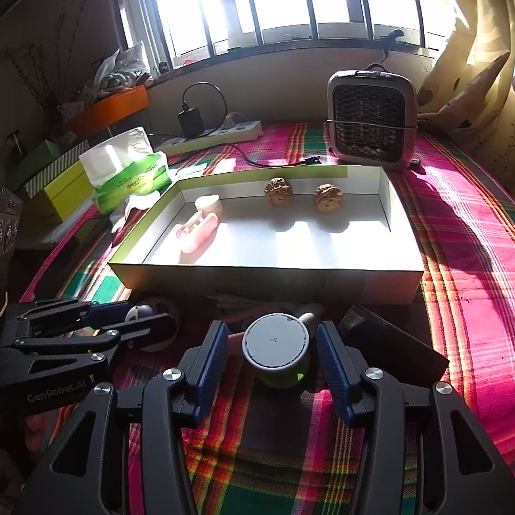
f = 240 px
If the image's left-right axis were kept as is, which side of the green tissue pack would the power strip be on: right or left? Right.
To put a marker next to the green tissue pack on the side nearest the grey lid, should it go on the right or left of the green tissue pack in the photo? Right.
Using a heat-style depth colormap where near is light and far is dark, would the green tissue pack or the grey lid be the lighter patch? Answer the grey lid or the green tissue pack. The grey lid.
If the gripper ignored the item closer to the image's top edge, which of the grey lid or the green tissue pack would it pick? The grey lid.
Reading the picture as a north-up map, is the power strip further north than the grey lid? Yes.
